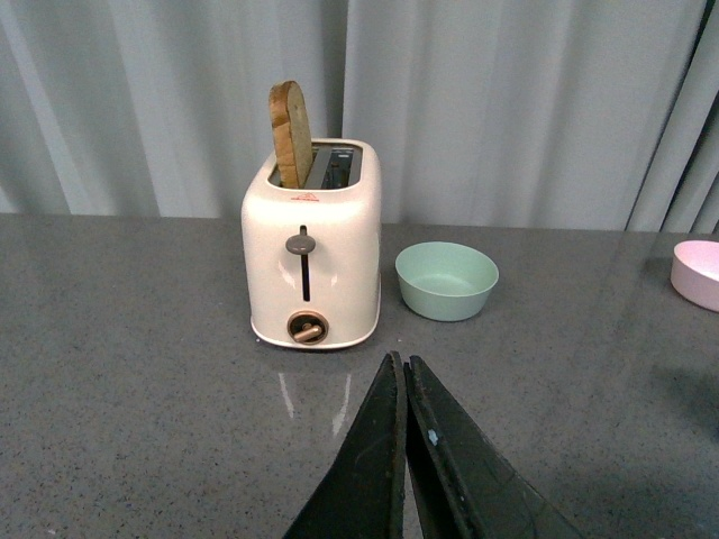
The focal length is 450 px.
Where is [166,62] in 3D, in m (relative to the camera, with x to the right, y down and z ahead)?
(-0.256, -0.284, 0.592)

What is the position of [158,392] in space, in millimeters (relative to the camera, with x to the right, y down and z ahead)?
(-183, 107, 409)

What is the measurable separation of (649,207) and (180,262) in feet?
2.389

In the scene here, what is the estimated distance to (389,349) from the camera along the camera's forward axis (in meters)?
0.467

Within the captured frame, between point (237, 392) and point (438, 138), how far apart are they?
455 mm

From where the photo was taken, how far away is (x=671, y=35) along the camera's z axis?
0.578 m

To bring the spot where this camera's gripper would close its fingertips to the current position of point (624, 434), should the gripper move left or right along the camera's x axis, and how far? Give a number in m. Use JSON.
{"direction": "right", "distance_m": 0.218}

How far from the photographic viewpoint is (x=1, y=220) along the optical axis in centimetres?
71.8

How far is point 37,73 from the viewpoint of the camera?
595mm

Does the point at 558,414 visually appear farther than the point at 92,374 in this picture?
No

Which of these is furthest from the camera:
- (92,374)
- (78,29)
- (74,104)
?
(74,104)

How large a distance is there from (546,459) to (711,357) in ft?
0.835

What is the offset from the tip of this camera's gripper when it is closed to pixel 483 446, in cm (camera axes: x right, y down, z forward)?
(1.1, 0.5, -3.2)

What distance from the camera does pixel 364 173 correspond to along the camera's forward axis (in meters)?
0.439

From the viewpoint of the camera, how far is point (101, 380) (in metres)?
0.420

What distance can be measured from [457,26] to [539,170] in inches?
9.59

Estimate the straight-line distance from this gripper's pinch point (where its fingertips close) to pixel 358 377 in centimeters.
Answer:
33.9

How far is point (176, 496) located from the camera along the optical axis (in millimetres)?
322

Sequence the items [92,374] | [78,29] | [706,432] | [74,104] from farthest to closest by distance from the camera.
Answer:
[74,104] > [78,29] > [92,374] > [706,432]

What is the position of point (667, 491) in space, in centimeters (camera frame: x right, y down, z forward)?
(23.4, 16.3, 33.6)

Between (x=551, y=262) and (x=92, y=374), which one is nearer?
(x=92, y=374)

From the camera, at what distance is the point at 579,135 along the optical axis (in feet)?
2.141

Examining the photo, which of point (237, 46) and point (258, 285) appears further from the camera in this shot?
point (237, 46)

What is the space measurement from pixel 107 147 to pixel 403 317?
53.3cm

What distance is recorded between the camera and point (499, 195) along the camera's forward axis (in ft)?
2.340

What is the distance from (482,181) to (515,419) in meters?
0.411

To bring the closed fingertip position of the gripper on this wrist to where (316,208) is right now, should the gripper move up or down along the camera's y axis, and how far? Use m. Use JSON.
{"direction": "up", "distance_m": 0.078}
